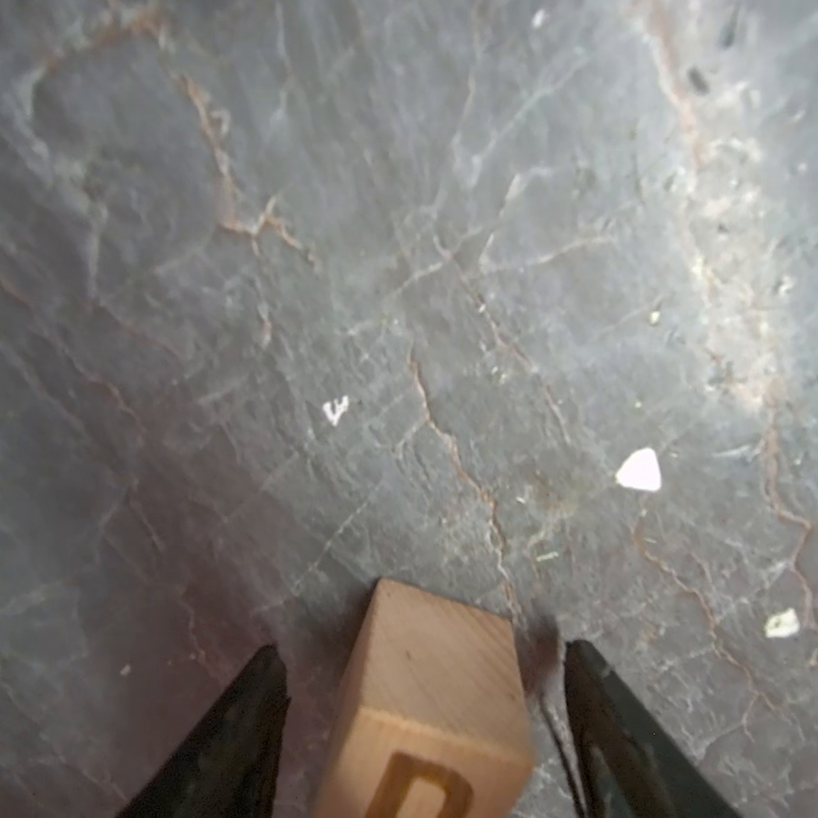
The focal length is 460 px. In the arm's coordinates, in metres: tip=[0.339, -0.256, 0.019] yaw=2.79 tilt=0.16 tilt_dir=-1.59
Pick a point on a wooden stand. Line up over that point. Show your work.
Wooden stand: pixel (432, 754)
Going straight down, the gripper lands at: (425, 666)
Gap right in the picture ≈ 0.003 m
Gap up in the picture ≈ 0.007 m (measured in the arm's xy plane; from this camera angle, the point appears below the landing spot)
Picture right, in the arm's axes = (cos(yaw), sin(yaw)) = (cos(2.79), sin(2.79)) = (-0.939, 0.344)
Picture up, in the arm's axes = (-sin(yaw), cos(yaw)) = (-0.344, -0.939)
Move = gap right * picture right + gap up * picture up = 0.003 * (-0.939, 0.344) + 0.007 * (-0.344, -0.939) = (-0.005, -0.006) m
Goal = tip + move = (0.339, -0.256) + (-0.005, -0.006) = (0.334, -0.262) m
Distance to move = sqrt((-0.005)^2 + (-0.006)^2) = 0.008 m
Lined up before moving (within 0.02 m)? 0.008 < 0.02, so yes
